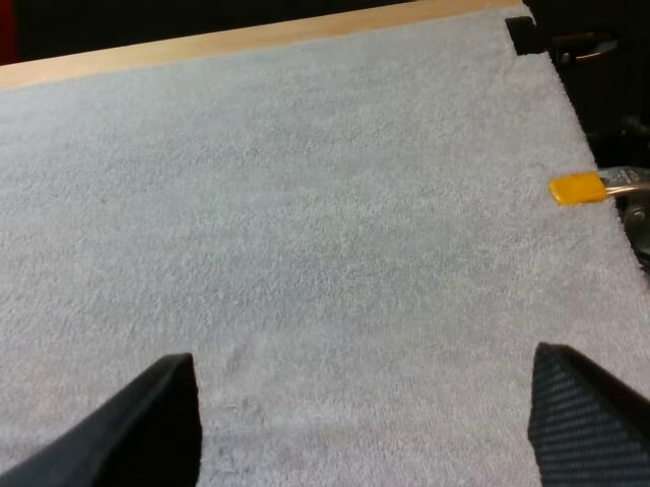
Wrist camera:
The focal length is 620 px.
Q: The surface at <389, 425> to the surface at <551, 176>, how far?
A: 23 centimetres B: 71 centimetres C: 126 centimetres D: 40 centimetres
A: A: 23 centimetres
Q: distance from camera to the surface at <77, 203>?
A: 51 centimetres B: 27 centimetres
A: A: 51 centimetres
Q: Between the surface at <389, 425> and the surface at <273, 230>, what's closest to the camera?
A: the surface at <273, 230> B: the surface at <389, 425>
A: B: the surface at <389, 425>
